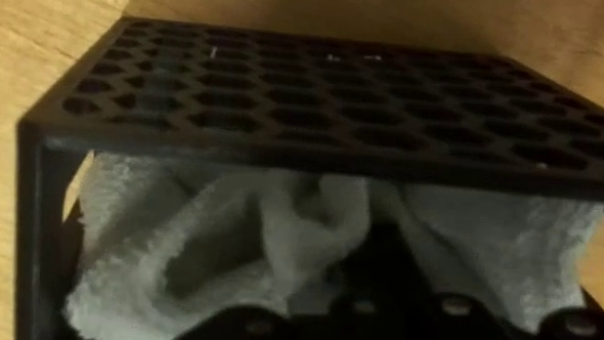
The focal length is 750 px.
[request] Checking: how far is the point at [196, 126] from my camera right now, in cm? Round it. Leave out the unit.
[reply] 14
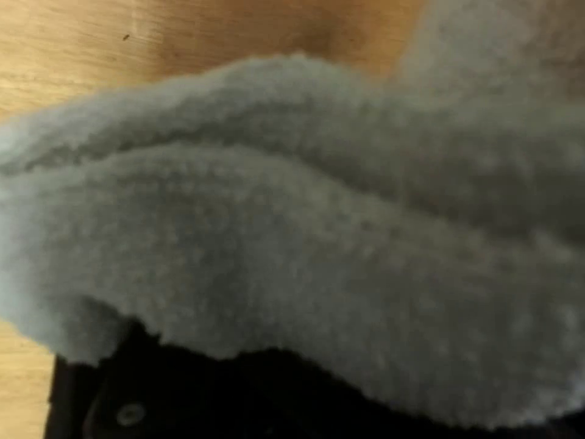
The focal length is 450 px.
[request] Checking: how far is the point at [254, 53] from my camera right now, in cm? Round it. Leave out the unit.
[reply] 22
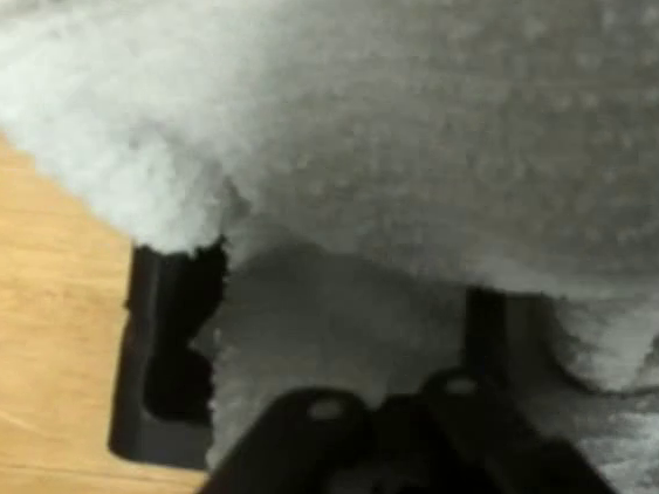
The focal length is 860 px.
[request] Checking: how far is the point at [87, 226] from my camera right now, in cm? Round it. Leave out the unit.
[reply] 30
